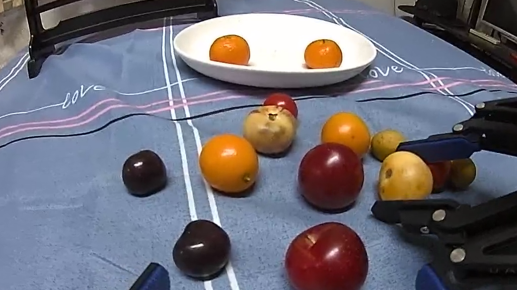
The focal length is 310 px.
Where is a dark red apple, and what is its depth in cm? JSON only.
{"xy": [326, 258], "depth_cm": 13.0}
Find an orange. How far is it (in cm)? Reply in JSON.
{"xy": [228, 159], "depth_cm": 18.5}
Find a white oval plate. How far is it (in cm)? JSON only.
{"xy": [279, 40], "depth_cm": 42.3}
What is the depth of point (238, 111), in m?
0.277
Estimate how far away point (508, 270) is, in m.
0.103
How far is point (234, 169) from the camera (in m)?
0.186
